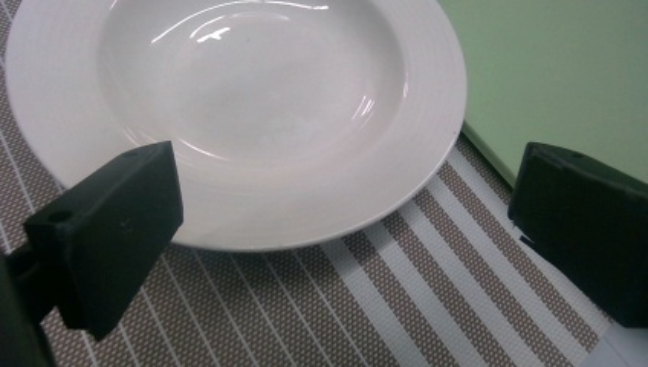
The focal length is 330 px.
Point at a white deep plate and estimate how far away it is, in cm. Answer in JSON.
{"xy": [300, 94], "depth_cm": 18.5}
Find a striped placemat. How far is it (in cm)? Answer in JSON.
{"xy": [424, 292], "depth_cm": 15.7}
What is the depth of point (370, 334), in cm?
14.6
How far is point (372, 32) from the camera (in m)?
0.197
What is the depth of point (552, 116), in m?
0.211
